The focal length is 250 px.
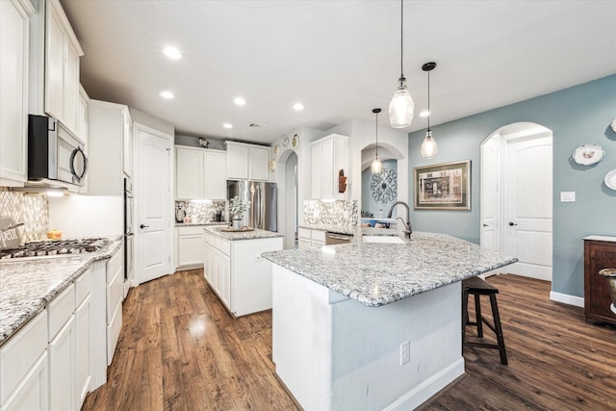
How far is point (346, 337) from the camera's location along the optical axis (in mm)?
1242

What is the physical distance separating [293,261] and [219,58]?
2.16 meters

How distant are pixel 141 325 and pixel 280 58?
9.86 ft

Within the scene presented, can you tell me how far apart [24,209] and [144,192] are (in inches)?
73.3

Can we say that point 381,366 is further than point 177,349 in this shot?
No

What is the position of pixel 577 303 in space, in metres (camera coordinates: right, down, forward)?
(3.22, 1.18, 3.04)

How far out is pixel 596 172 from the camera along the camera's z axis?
113 inches

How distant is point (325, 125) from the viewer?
179 inches

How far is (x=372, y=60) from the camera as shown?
2.46m

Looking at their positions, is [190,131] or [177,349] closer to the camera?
[177,349]

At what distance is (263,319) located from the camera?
9.04 ft

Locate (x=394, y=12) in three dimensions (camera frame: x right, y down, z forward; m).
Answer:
(0.62, -1.40, 1.83)

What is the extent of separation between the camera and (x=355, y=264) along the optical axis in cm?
134

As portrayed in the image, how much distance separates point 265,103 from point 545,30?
293 cm

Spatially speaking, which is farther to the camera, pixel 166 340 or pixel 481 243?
pixel 481 243

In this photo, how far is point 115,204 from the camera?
2.87 meters

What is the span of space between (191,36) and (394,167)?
18.3ft

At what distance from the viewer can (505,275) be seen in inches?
179

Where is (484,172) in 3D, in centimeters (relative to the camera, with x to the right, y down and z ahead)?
(280, -52, 403)

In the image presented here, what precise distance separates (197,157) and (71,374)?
4.38 meters

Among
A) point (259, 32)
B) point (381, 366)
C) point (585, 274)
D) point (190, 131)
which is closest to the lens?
point (381, 366)

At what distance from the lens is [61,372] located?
3.84ft

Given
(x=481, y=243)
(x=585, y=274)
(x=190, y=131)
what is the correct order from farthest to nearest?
(x=190, y=131), (x=481, y=243), (x=585, y=274)
